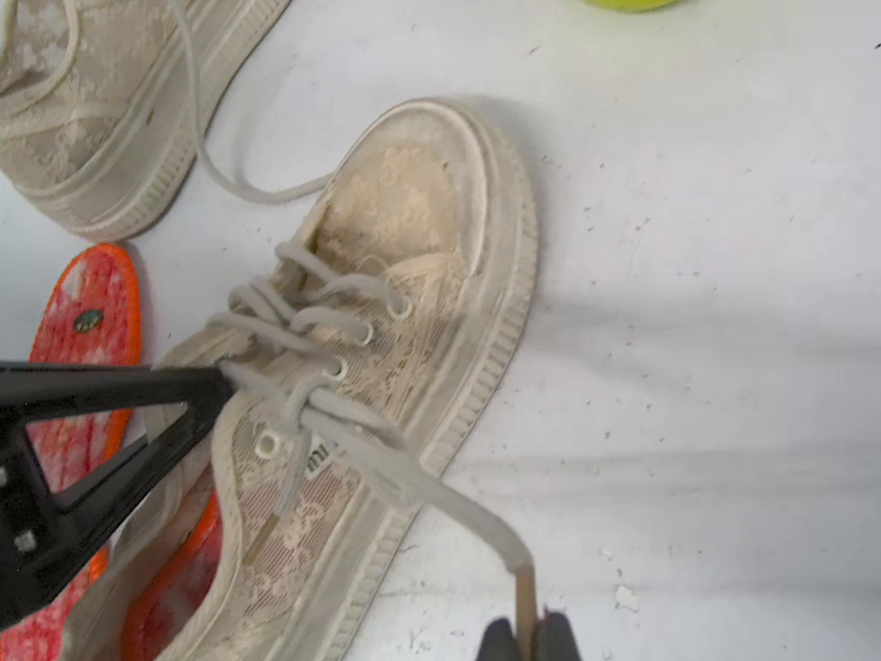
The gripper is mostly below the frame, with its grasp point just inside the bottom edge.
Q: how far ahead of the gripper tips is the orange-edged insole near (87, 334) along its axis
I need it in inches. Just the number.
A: 8.9
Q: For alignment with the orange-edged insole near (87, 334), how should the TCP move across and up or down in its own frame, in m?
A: 0.241 to the left, then 0.075 down
